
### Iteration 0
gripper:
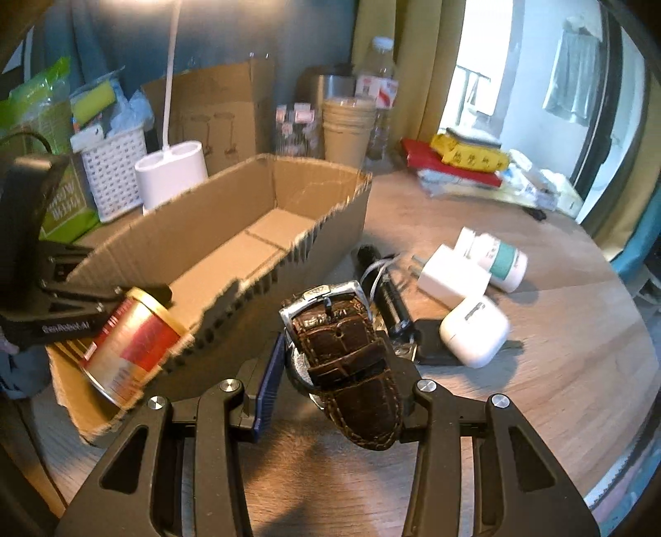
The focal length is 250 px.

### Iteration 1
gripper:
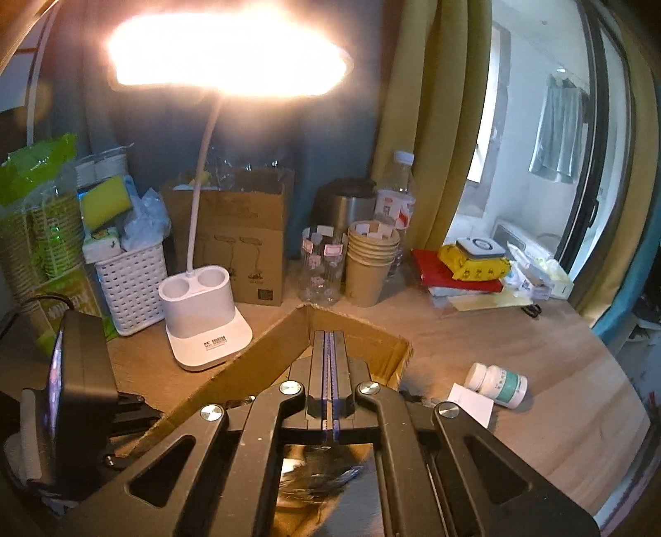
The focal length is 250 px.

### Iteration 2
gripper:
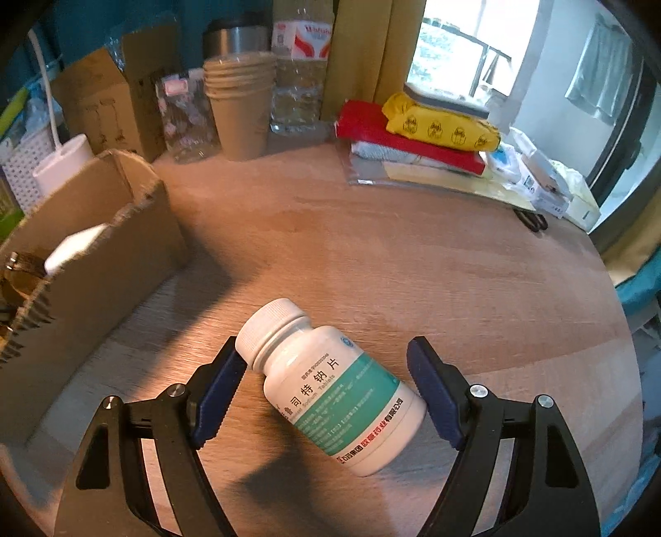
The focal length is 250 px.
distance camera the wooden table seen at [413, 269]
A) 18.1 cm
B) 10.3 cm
A)
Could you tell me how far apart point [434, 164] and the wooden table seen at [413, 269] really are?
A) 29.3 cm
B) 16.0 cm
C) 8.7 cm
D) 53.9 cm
B)
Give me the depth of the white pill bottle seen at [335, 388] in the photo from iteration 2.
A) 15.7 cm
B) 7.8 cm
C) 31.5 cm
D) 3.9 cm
B)
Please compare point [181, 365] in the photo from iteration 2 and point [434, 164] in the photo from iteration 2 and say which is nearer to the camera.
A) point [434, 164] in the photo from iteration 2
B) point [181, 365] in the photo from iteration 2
B)
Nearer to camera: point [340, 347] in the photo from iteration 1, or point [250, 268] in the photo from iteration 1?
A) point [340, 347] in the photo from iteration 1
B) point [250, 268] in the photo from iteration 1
A)
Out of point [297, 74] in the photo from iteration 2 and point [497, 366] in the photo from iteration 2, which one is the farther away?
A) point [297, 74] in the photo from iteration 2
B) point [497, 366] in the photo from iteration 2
A)
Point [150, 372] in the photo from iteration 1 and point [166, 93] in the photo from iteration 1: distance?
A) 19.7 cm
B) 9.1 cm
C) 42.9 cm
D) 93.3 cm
C)
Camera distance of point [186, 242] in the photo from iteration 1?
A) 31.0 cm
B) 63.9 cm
A)
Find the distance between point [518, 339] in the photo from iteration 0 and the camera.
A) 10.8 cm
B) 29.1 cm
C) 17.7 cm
C)
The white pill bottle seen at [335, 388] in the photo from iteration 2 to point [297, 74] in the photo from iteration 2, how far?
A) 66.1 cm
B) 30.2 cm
B)
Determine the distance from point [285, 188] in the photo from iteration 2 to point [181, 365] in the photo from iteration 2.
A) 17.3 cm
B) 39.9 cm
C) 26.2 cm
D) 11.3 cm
A)
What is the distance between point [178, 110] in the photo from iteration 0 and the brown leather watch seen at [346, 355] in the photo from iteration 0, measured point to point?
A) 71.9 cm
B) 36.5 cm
B)
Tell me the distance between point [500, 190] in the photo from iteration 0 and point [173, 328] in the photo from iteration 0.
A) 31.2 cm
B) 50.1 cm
B)
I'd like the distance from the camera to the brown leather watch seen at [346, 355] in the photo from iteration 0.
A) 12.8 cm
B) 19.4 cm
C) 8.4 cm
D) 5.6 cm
C)
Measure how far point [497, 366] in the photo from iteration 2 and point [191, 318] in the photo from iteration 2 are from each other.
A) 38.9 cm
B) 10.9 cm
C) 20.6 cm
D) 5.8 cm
C)
